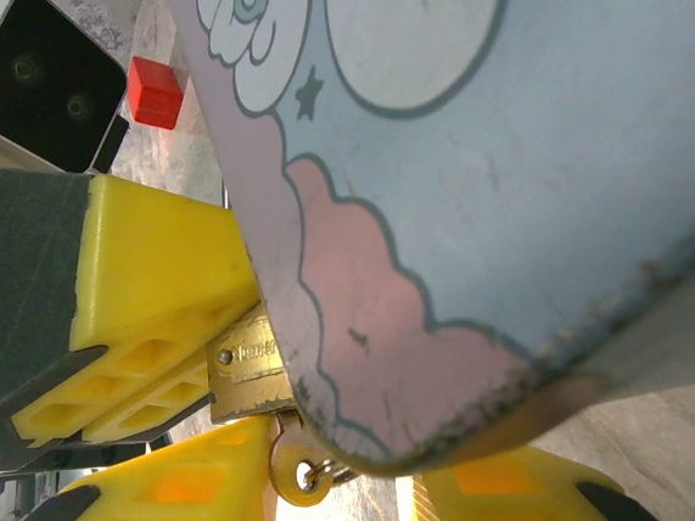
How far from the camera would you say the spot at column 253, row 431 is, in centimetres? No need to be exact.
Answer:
8 cm
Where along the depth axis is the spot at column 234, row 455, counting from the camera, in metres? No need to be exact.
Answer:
0.07 m
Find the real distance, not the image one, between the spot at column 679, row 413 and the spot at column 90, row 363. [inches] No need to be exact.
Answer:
4 in
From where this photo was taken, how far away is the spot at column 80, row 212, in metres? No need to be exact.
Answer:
0.09 m
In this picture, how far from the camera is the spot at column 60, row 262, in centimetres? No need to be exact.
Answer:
9 cm
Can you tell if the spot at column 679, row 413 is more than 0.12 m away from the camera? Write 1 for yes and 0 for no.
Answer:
0
